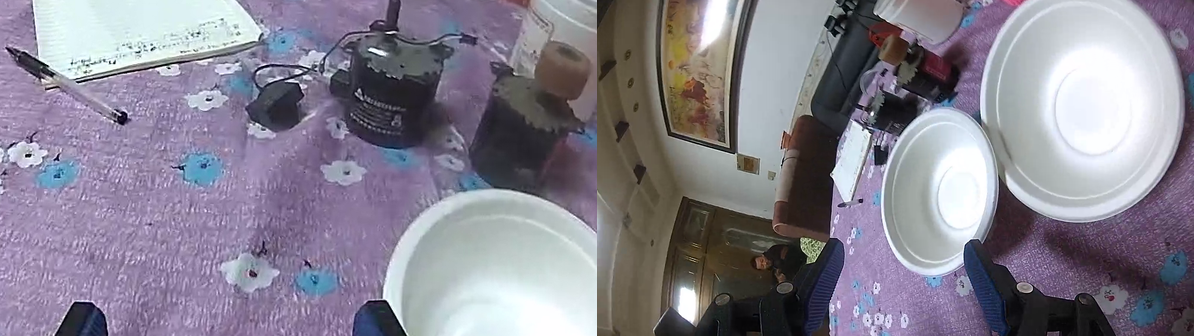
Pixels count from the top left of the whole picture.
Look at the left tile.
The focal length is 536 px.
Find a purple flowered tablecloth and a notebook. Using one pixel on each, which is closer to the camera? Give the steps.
Purple flowered tablecloth: pixel (170, 230), depth ≈ 27.1 cm
Notebook: pixel (144, 22), depth ≈ 42.4 cm
Comparison: 27.1 < 42.4
Answer: purple flowered tablecloth
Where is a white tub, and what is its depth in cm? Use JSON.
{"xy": [572, 31], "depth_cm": 30.8}
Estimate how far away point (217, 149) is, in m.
0.32
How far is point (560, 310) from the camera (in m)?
0.21
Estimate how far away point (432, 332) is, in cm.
22.0
